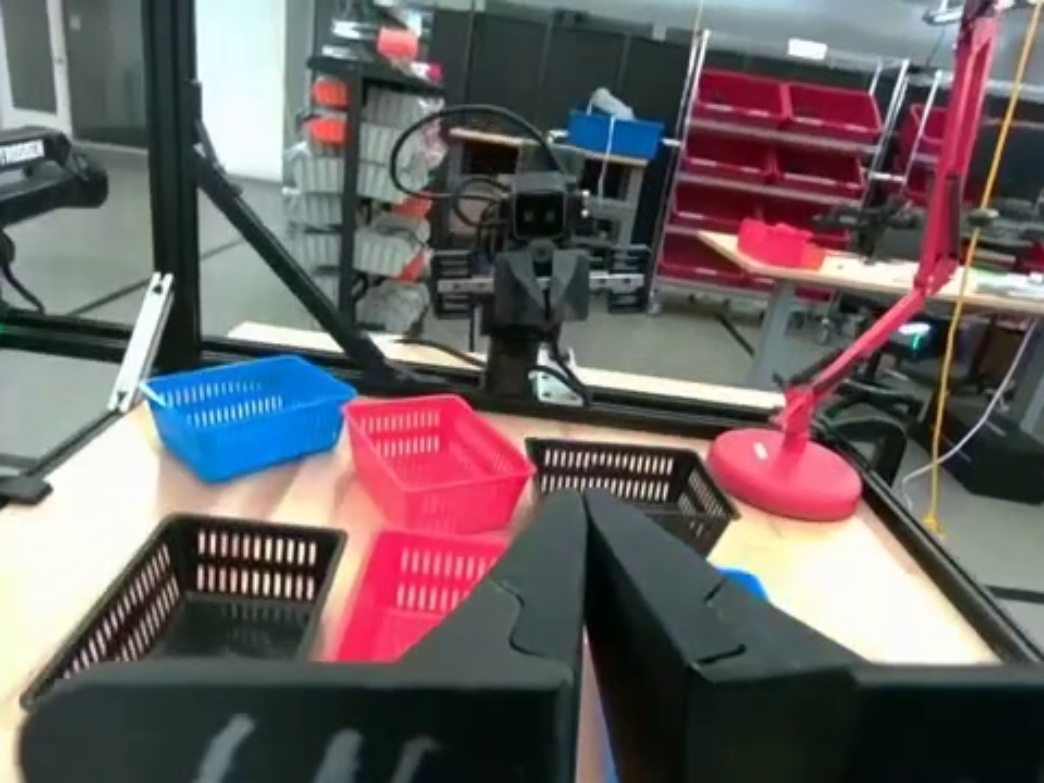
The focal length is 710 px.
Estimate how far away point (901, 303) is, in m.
0.714
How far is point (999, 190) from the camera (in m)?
3.402
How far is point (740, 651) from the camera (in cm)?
5.9
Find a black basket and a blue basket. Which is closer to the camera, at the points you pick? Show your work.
Black basket: pixel (218, 594), depth ≈ 43.7 cm
Blue basket: pixel (253, 436), depth ≈ 56.6 cm
Compare the depths: 43.7 < 56.6
Closer to the camera: black basket
